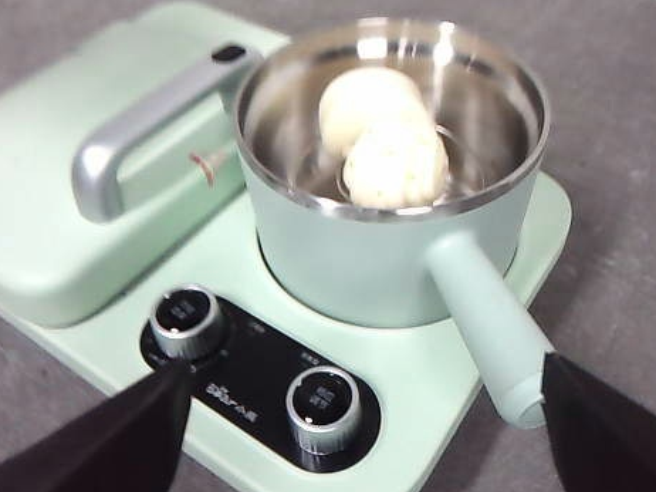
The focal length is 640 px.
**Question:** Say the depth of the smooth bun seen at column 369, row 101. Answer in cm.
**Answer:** 34.5 cm

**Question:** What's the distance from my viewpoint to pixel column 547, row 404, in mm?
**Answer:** 118 mm

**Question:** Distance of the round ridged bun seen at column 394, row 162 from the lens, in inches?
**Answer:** 12.4 in

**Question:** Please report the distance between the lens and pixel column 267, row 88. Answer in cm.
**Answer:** 34.4 cm

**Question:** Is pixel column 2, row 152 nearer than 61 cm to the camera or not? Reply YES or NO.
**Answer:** YES

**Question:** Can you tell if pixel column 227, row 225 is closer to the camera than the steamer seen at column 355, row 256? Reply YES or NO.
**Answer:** NO

